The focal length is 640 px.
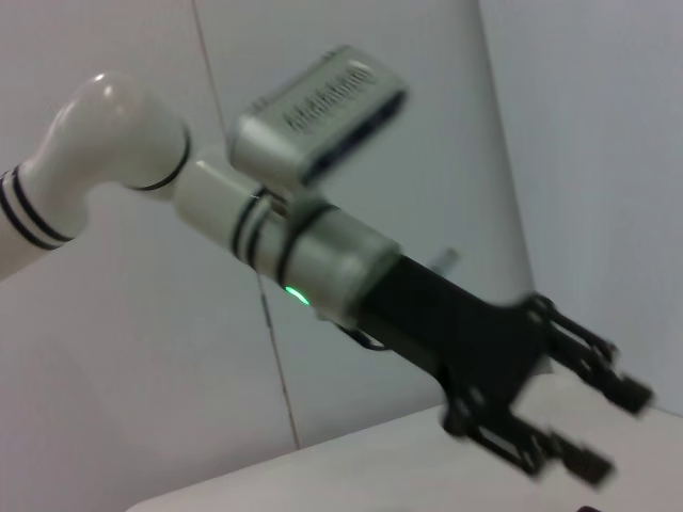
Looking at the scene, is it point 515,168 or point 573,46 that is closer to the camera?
point 573,46

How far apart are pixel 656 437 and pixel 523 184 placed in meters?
0.342

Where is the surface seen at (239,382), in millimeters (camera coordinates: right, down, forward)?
(-137, 157, 813)

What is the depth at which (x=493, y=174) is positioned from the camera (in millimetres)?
865

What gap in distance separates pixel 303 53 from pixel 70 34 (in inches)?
10.47

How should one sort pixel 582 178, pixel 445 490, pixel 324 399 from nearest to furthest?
pixel 445 490, pixel 582 178, pixel 324 399

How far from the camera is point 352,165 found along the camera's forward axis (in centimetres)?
82.2

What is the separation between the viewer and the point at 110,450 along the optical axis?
0.785 meters

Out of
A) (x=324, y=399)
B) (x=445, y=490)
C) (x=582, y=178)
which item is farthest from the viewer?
(x=324, y=399)

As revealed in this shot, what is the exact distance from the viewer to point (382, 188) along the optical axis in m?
0.834

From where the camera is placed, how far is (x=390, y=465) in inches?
27.88

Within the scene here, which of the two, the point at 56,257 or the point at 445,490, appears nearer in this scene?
the point at 445,490

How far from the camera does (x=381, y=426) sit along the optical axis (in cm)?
83.1

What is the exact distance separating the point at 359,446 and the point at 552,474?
243mm

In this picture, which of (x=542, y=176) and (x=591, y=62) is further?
(x=542, y=176)

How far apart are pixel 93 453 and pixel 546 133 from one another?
0.660 metres

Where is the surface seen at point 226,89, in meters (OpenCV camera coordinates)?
(-0.147, -0.204, 0.782)

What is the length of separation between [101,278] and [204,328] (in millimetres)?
133

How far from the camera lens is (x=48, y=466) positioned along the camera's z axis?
0.771 m

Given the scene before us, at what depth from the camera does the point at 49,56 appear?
0.737m

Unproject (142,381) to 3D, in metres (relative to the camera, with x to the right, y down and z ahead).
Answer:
(-0.250, 0.150, 0.788)

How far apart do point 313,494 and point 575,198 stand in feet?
1.441

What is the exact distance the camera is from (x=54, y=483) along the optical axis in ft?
2.538
